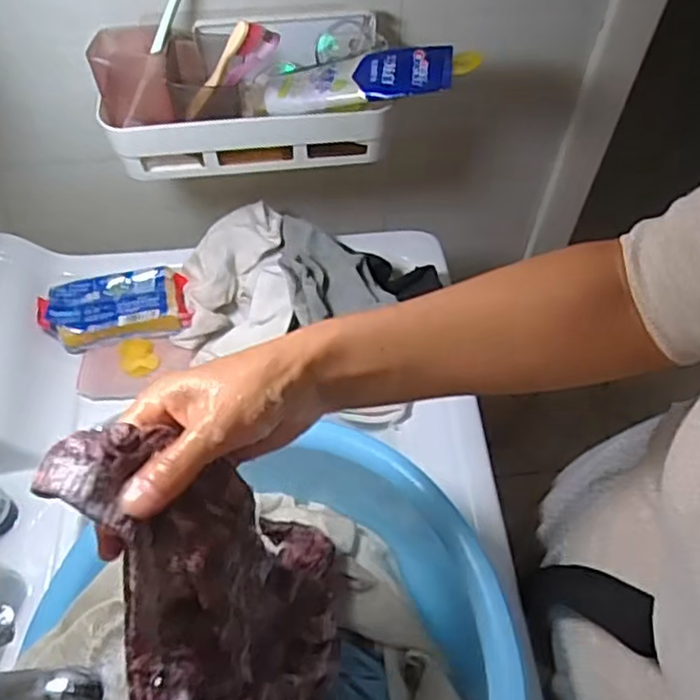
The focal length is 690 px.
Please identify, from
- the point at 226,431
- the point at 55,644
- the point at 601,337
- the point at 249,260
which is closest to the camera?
the point at 226,431

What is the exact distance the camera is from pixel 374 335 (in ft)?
1.274

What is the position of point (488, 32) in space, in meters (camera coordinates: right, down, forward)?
(0.145, -0.331, 0.692)

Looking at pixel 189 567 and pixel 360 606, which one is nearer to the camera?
pixel 189 567

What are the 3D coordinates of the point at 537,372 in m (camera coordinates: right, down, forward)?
(0.108, 0.011, 0.406)

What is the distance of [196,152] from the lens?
0.596 meters

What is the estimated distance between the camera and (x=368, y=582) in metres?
0.566

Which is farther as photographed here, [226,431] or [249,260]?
[249,260]

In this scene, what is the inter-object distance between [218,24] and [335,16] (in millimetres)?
105

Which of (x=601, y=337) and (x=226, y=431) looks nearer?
(x=226, y=431)

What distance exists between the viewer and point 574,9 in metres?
0.701

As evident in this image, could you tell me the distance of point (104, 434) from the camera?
0.346 meters

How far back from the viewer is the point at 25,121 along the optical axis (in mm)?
667

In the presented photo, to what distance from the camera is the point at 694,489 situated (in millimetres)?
285

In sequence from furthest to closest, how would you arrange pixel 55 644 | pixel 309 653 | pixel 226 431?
pixel 55 644 → pixel 309 653 → pixel 226 431

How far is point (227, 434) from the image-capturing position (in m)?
0.356

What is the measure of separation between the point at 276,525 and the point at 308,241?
11.16 inches

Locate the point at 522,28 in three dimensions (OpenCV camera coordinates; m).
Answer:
(0.182, -0.341, 0.702)

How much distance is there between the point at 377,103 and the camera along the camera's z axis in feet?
1.858

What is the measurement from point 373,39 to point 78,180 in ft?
1.188

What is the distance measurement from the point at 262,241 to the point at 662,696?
51.0cm

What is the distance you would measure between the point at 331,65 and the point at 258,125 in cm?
8.4

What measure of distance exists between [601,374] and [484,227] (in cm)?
49.9
